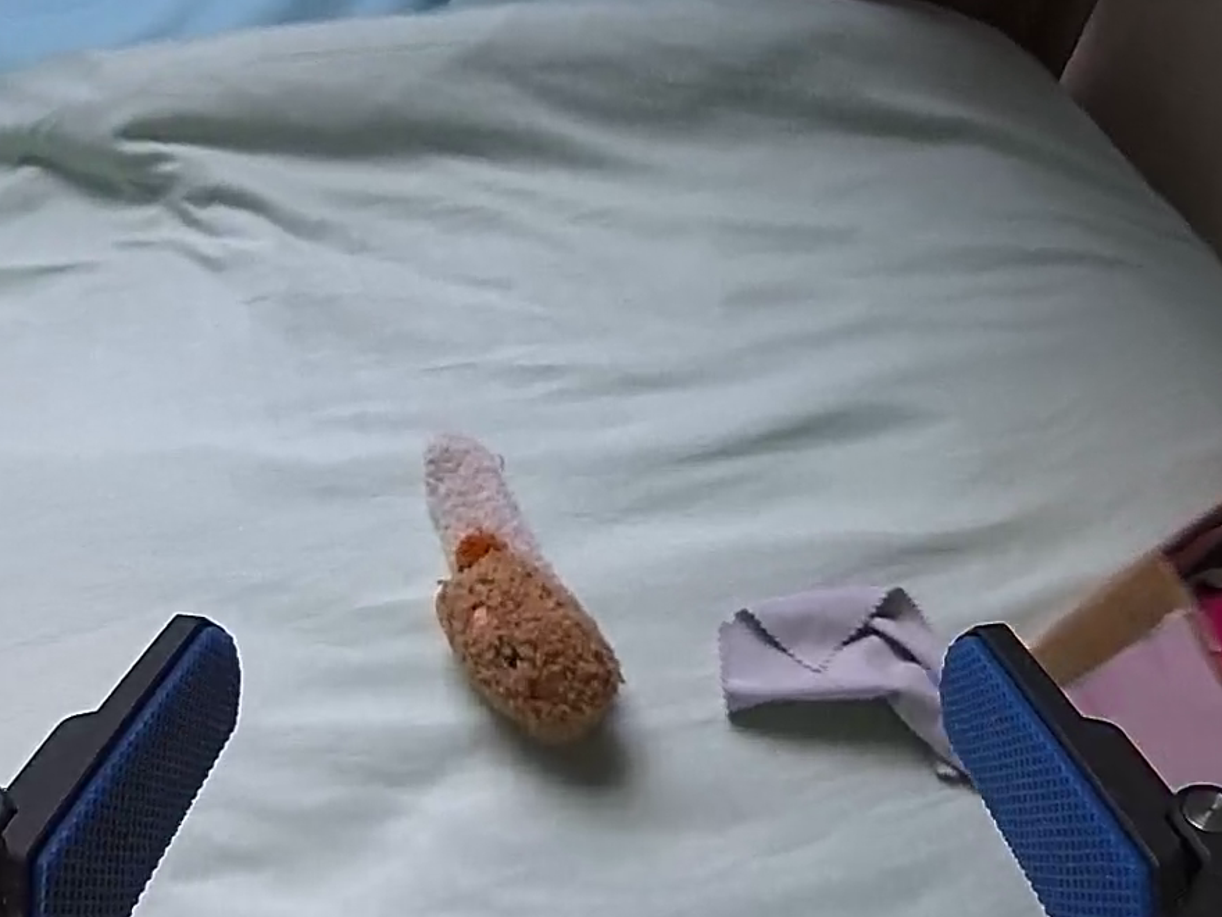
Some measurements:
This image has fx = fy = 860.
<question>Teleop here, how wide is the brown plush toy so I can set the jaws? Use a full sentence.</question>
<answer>A gripper closing on the brown plush toy needs an opening of about 41 millimetres.</answer>
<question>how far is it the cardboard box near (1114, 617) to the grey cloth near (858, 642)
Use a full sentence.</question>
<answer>Measured in 3D, the distance from the cardboard box near (1114, 617) to the grey cloth near (858, 642) is 106 millimetres.</answer>
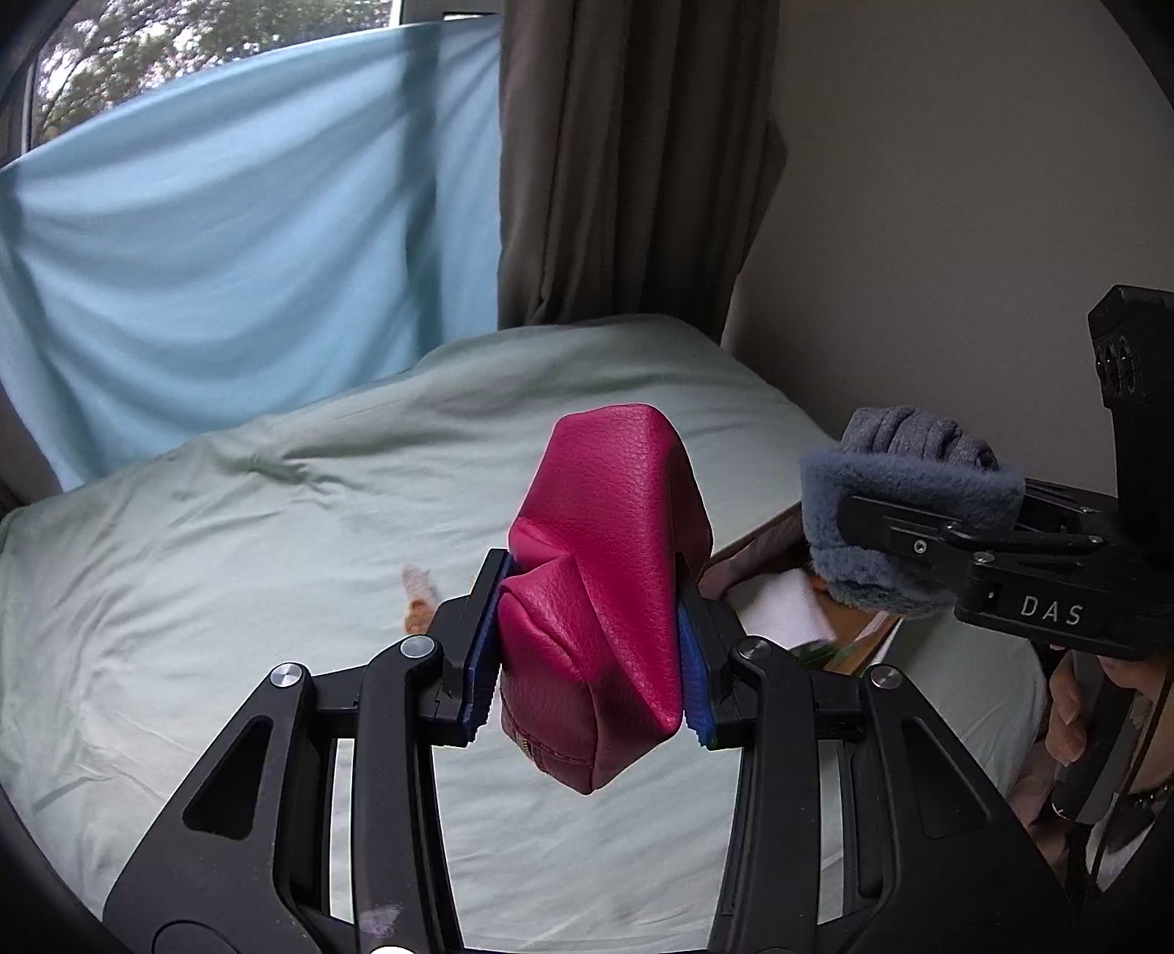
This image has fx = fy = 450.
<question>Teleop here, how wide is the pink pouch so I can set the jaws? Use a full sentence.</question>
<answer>A gripper closing on the pink pouch needs an opening of about 38 millimetres.</answer>
